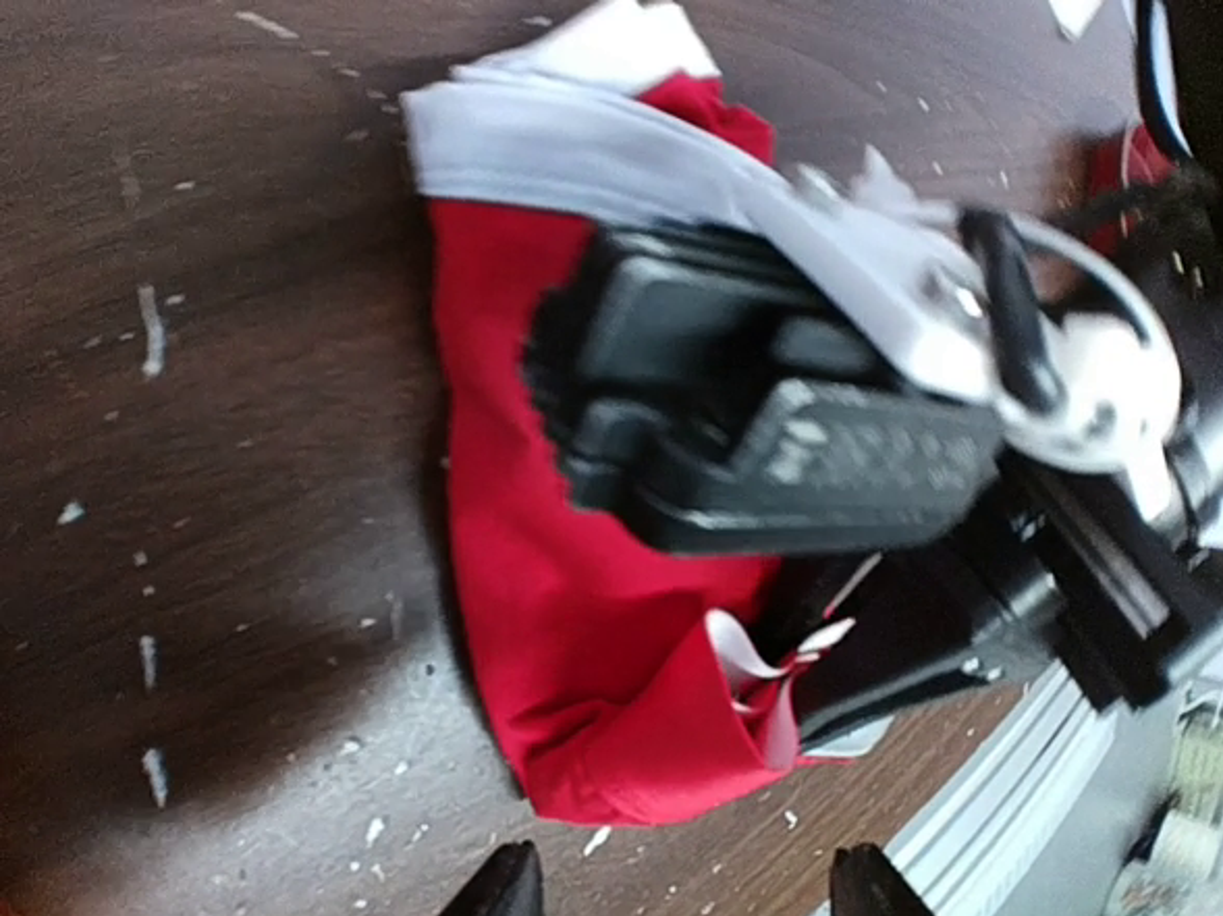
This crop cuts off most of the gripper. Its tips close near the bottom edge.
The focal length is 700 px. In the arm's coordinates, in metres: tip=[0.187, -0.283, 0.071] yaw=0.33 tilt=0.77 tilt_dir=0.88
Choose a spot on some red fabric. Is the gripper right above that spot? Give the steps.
Red fabric: pixel (596, 674)
Going straight down, the gripper lands at: (518, 756)
Gap right in the picture: about 0.014 m
Gap up in the picture: about 0.017 m
Picture right, in the arm's axes = (cos(yaw), sin(yaw)) = (cos(0.33), sin(0.33)) = (0.946, 0.324)
Picture up, in the arm's axes = (-sin(yaw), cos(yaw)) = (-0.324, 0.946)
Move = gap right * picture right + gap up * picture up = 0.014 * (0.946, 0.324) + 0.017 * (-0.324, 0.946) = (0.008, 0.021) m
Goal = tip + move = (0.187, -0.283) + (0.008, 0.021) = (0.195, -0.262) m
Distance to move = sqrt(0.008^2 + 0.021^2) = 0.022 m
Lined up (within 0.02 m)? 0.022 >= 0.02, so no
